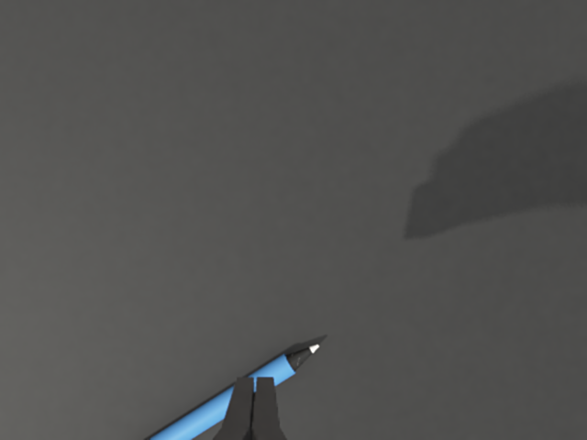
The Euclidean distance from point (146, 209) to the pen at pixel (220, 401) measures 4 inches.
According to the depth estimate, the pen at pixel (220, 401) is 8 inches from the camera.
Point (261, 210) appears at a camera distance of 8 inches.
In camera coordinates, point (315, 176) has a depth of 8 inches.
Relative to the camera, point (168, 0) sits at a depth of 7 inches.
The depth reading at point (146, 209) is 8 inches.
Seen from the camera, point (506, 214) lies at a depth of 8 inches.
